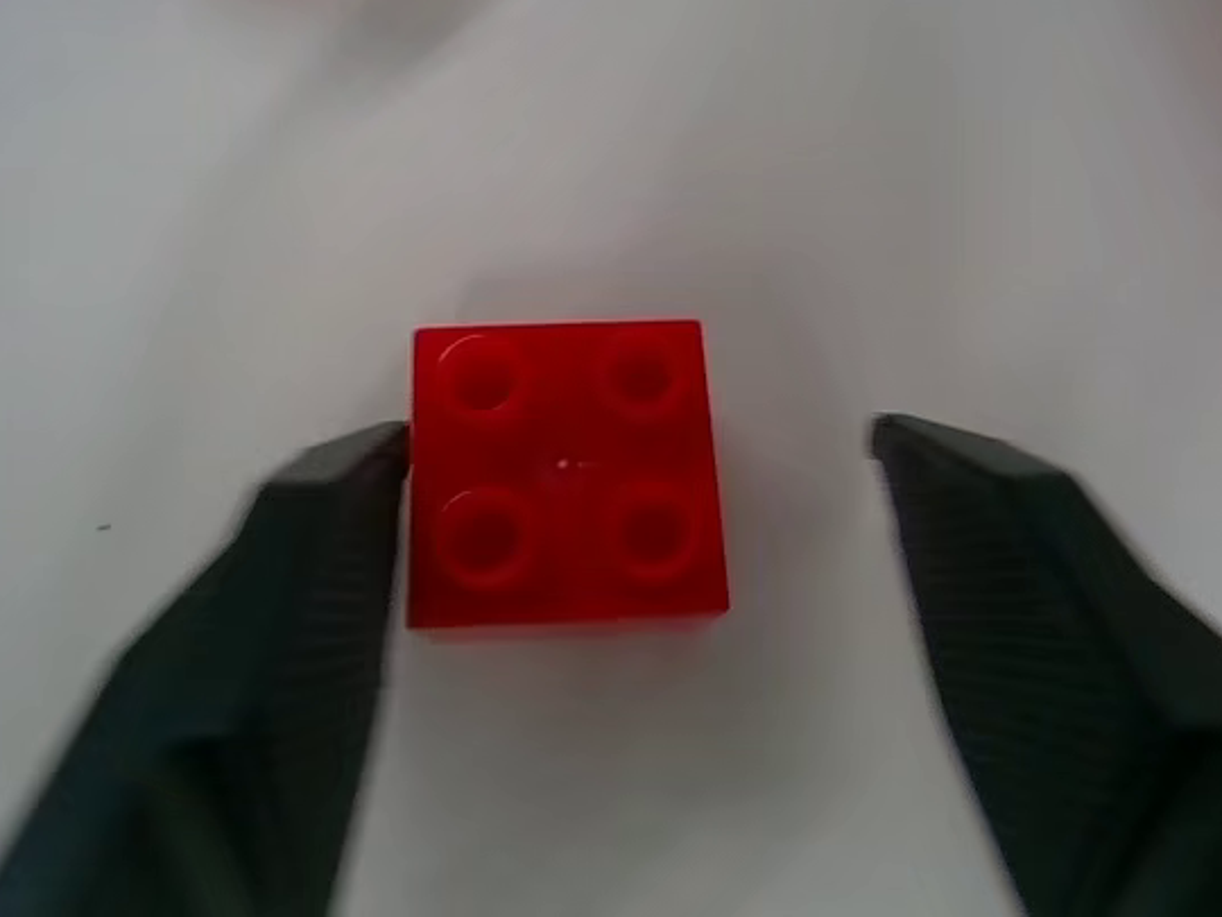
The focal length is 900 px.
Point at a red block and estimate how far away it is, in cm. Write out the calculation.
Pixel: (560, 474)
Endpoints: (411, 479), (716, 470)
Size in the image = √((716 − 411)² + (479 − 470)²) = 305 px
Real size ≈ 3.1 cm
Depth = focal length × real size ÷ size in the image = 900 × 3.1 ÷ 305 = 9.1 cm
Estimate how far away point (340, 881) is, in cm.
7.5
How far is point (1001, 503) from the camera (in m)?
0.074
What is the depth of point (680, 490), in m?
0.090
